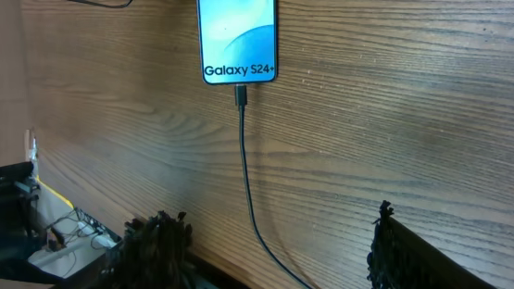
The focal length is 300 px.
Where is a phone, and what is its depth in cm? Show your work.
Position in the image: (237, 10)
Edges: (199, 20), (275, 19)
Apparent span = sqrt((275 - 199)^2 + (20 - 19)^2) = 76 px
Real span: about 7.4 cm
Depth = focal length * real span / apparent span = 300 * 7.4 / 76 = 29.2 cm
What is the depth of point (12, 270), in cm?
150.9
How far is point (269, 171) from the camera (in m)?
0.344
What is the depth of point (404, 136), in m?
0.258
